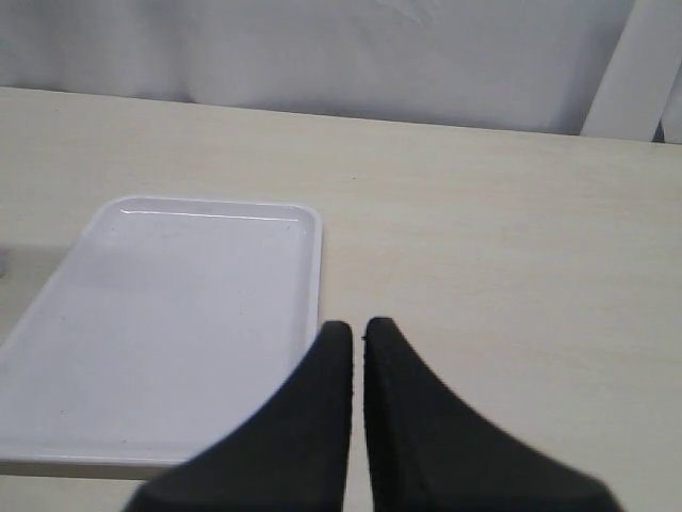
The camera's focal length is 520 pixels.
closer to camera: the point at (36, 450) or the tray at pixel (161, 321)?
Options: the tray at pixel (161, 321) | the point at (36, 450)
the point at (36, 450)
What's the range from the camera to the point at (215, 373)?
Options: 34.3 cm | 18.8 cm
34.3 cm
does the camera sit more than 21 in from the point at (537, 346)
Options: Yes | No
No
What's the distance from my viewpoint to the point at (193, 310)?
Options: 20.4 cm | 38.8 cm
38.8 cm
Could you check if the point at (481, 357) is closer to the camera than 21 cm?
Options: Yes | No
No
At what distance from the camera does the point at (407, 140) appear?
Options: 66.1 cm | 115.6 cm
66.1 cm
